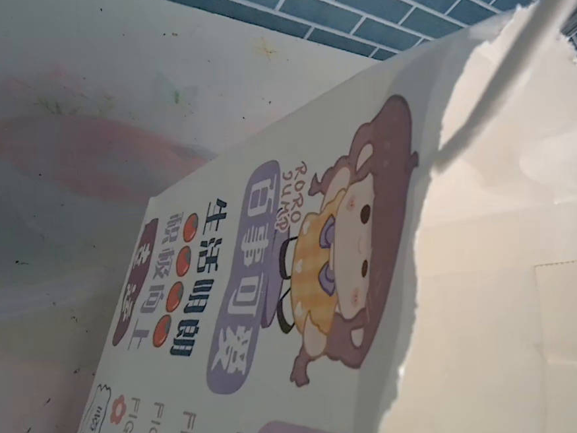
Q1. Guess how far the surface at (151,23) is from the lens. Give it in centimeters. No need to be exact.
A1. About 49 cm

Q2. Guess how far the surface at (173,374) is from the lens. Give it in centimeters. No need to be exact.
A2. About 17 cm

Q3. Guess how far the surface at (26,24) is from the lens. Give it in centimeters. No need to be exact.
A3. About 42 cm

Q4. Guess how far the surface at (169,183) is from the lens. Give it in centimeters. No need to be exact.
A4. About 42 cm

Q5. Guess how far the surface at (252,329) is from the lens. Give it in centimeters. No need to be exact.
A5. About 14 cm

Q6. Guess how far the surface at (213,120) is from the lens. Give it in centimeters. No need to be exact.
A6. About 47 cm

